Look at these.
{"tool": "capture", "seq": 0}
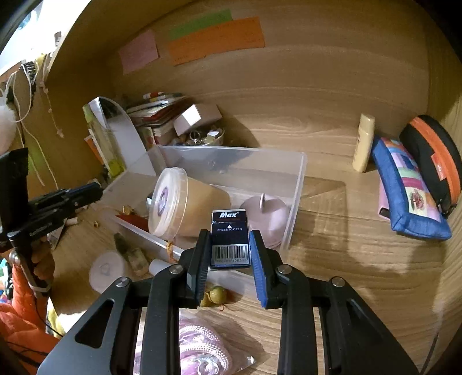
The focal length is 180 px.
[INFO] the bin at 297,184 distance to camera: 0.160 metres
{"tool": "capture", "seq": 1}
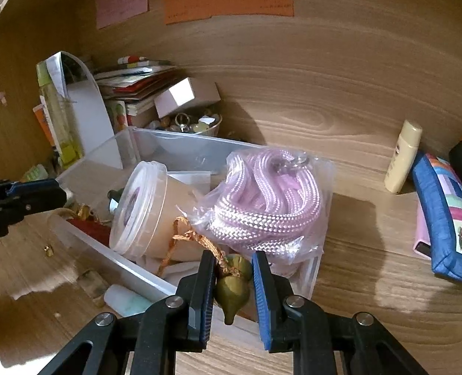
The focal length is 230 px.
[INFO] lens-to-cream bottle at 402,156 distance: 0.229 metres
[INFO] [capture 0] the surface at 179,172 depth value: 0.147 metres
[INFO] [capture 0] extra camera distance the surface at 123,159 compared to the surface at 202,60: 0.116 metres
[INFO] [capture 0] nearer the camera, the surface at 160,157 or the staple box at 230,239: the staple box at 230,239
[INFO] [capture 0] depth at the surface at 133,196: 0.271 metres
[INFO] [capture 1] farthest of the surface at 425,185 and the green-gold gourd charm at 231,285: the surface at 425,185
